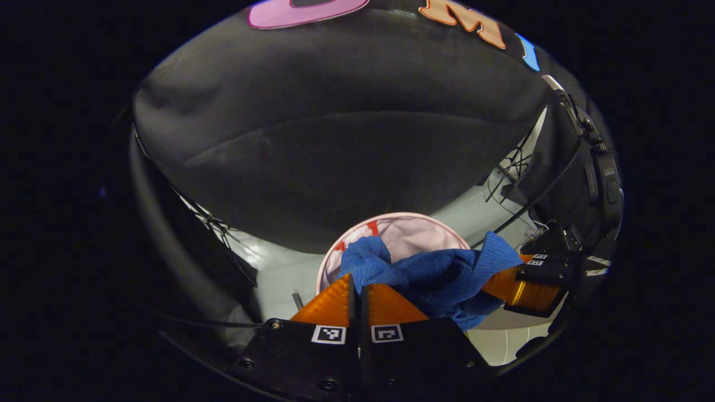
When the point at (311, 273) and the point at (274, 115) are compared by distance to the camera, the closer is the point at (274, 115).
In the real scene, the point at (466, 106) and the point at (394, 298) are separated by 482 millimetres, point to point.
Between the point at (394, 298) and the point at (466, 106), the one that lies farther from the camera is the point at (466, 106).
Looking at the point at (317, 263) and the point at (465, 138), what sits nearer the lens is the point at (465, 138).
